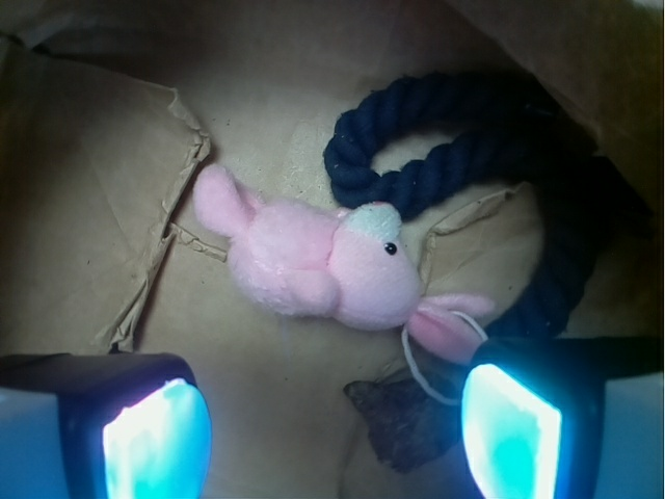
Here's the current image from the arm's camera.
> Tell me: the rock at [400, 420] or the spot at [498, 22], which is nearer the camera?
the spot at [498, 22]
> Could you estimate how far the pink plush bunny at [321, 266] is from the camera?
4.0 inches
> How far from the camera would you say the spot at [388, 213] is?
4.3 inches
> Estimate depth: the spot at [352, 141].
4.7 inches
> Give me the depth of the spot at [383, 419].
4.3 inches
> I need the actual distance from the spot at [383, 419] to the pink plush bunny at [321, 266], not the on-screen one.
2.2 inches
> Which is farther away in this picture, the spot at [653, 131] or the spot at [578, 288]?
the spot at [578, 288]
